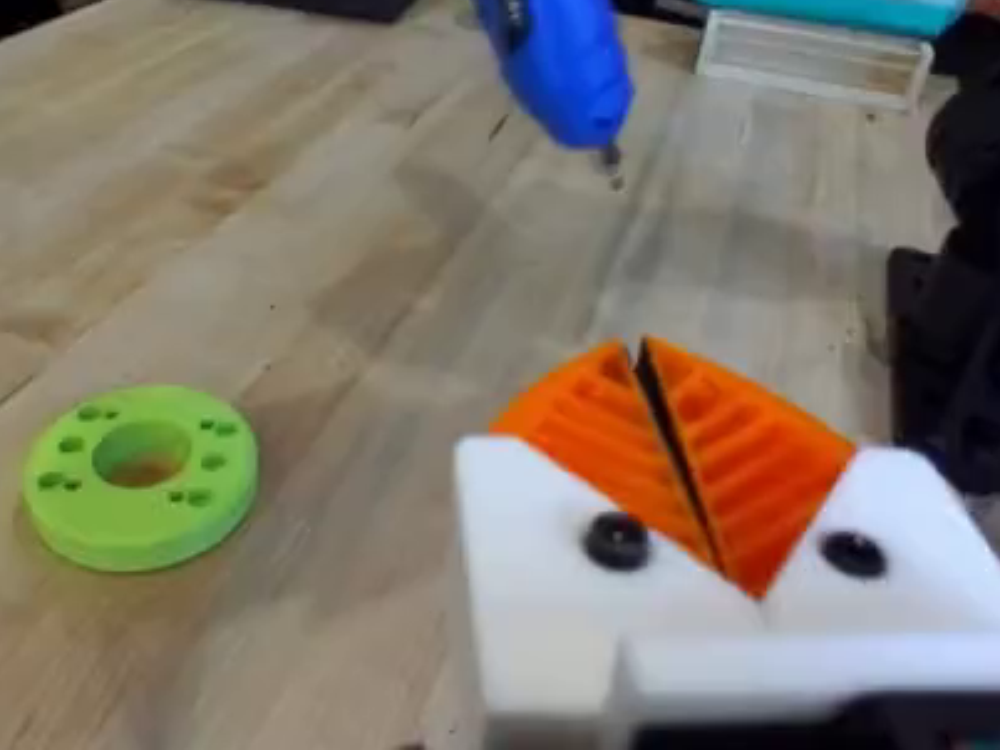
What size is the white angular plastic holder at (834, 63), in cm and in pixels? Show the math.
True size ≈ 18.8 cm
Edge pixels: (703, 39), (926, 78)
Apparent size = √((926 − 703)² + (78 − 39)²) = 226 px
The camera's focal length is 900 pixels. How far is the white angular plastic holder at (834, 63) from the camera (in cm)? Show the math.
Depth = focal length × true size / apparent size = 900 × 18.8 / 226 = 74.9 cm
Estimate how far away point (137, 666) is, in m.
0.310
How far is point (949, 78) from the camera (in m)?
0.858
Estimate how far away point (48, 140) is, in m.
0.624
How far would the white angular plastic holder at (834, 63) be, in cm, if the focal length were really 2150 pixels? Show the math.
Depth = focal length × true size / apparent size = 2150 × 18.8 / 226 = 178.8 cm
